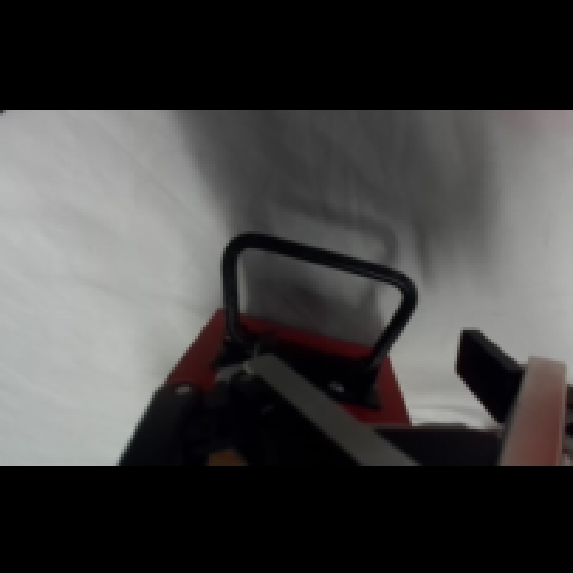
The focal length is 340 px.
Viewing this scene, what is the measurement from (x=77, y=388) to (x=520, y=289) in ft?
1.06

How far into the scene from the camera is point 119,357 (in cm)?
25.8

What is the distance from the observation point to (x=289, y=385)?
95 mm

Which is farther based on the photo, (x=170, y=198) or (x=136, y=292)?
(x=136, y=292)

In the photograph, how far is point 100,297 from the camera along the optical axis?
0.792 ft

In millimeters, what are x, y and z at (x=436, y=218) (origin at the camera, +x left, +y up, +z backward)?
(-86, 39, -194)

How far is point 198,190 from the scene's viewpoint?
206mm

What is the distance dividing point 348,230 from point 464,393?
14.2 cm

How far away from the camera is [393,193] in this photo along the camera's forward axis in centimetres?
19.2

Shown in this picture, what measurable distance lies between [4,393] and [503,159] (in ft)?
1.29

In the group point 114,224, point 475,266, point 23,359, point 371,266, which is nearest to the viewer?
point 371,266

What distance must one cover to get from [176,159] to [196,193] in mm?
21

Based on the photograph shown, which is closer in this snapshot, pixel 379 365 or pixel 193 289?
pixel 379 365

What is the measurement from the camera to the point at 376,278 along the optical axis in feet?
0.57

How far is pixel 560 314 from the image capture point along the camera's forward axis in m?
0.20

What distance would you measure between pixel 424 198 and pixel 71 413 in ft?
1.02

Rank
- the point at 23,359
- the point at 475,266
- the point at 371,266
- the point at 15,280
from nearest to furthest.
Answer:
the point at 371,266
the point at 475,266
the point at 15,280
the point at 23,359

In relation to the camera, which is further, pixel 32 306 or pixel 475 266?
pixel 32 306

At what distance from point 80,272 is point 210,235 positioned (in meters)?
0.10

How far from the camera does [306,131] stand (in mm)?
187

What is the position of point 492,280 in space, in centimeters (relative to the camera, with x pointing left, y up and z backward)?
(-12.5, 0.3, -20.2)

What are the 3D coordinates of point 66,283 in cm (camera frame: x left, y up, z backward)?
(15.1, 0.2, -24.1)

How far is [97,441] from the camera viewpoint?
0.29m
